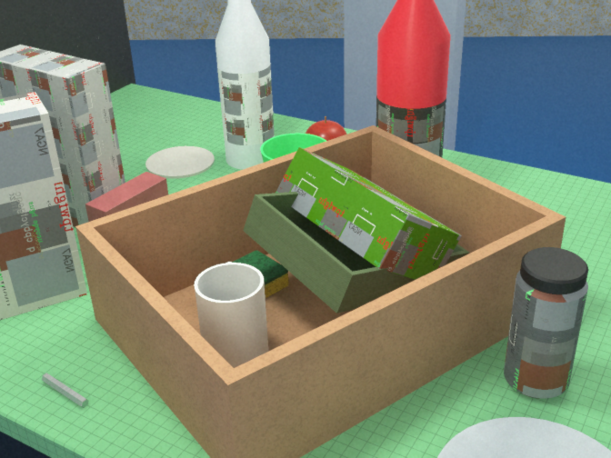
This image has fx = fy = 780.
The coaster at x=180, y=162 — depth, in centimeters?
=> It's about 118.4 cm away.
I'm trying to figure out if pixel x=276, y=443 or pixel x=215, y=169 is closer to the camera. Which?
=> Pixel x=276, y=443 sits closer.
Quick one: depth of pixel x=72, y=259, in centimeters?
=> 87.1 cm.
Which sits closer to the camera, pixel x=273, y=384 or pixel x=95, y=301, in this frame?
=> Pixel x=273, y=384.
